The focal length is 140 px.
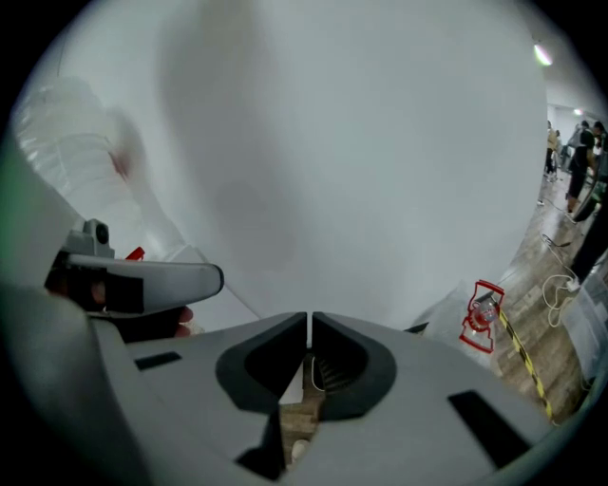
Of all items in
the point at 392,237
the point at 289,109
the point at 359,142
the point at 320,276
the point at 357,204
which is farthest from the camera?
the point at 320,276

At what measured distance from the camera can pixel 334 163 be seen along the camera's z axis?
20.3 cm

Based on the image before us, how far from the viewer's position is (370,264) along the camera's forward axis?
1.035 ft

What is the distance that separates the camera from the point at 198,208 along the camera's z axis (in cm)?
24.6

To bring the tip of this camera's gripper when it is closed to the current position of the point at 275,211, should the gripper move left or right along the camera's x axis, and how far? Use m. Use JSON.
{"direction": "left", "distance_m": 0.049}

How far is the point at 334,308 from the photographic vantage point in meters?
0.422

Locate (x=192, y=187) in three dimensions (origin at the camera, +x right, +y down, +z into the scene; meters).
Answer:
(-0.217, -0.106, 0.222)

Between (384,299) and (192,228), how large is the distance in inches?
21.78

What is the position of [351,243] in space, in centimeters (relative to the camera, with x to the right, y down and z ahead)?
(9.3, 0.2, 28.5)

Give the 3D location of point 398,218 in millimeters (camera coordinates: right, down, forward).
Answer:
(180, -47, 250)

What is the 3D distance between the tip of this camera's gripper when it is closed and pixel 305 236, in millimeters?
184

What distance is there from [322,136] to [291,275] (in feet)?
0.955

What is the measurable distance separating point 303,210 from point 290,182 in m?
0.053

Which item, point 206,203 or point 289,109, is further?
point 206,203

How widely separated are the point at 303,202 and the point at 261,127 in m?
0.136

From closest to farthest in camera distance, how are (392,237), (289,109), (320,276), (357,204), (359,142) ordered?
(289,109) → (359,142) → (357,204) → (392,237) → (320,276)

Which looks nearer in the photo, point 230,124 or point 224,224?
point 230,124

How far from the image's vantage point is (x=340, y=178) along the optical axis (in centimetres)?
21.6

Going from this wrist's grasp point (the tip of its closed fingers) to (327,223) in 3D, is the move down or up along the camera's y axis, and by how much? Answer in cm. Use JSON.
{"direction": "up", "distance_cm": 8.8}

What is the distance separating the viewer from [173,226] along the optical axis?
267 mm

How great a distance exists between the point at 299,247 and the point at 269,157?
0.576ft

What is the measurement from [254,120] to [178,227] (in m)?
0.283

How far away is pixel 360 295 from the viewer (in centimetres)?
38.4

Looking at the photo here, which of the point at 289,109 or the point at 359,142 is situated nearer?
the point at 289,109

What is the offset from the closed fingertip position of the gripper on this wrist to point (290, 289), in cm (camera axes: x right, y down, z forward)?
(-3.5, 7.0, 26.3)

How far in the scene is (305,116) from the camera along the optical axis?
0.546ft

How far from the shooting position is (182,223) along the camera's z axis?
0.866ft
